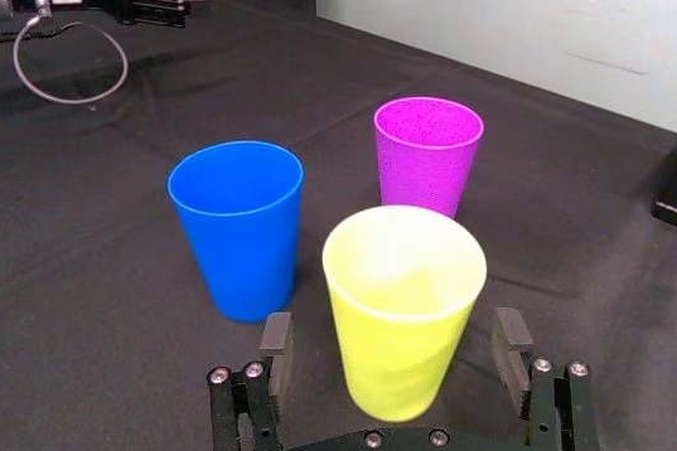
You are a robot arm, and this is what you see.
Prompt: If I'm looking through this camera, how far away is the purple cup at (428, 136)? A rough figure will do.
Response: 0.33 m

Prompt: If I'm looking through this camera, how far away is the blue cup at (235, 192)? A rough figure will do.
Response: 0.28 m

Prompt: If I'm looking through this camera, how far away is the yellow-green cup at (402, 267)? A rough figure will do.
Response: 0.23 m

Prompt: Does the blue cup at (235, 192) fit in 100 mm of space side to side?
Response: yep

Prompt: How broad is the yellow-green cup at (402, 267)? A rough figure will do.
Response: 0.05 m

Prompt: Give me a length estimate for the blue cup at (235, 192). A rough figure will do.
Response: 0.09 m

